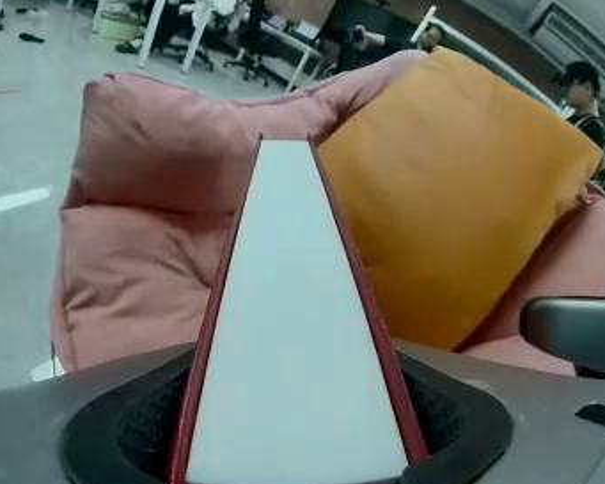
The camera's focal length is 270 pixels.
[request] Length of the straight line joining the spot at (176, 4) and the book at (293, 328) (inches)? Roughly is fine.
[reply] Just about 119 in.
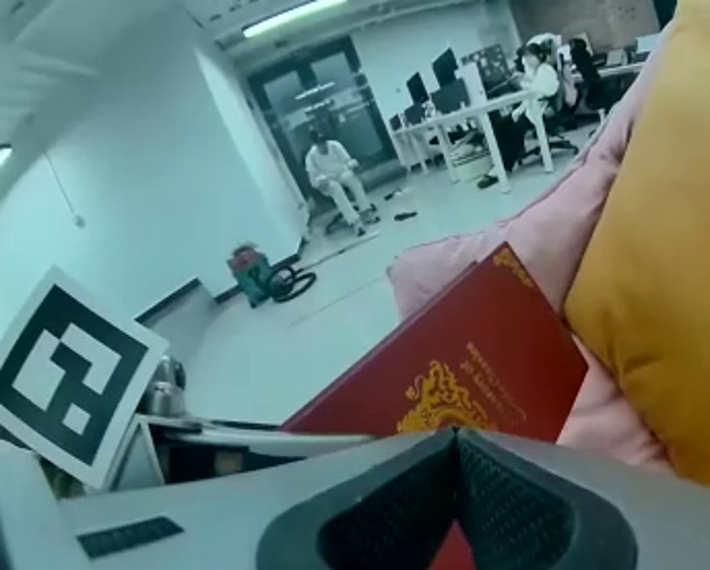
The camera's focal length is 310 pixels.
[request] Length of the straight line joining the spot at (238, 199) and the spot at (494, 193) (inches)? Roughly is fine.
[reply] Just about 89 in.
